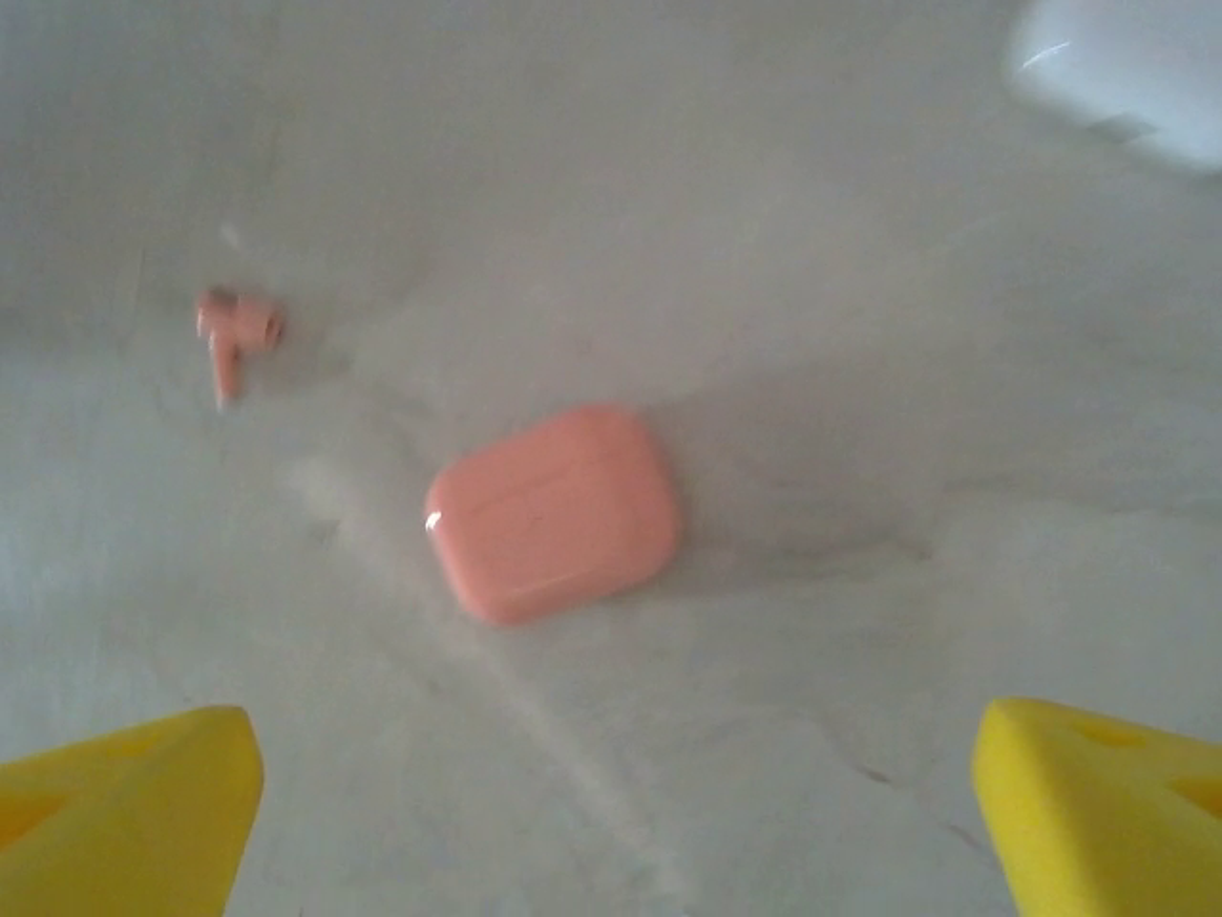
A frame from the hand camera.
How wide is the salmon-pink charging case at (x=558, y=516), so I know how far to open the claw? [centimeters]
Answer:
Around 6 centimeters
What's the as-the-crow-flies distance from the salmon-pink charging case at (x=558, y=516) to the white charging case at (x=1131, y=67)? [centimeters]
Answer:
Around 15 centimeters
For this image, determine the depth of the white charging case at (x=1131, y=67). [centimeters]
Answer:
Around 15 centimeters
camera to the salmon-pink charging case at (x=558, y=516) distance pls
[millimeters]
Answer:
Around 174 millimeters
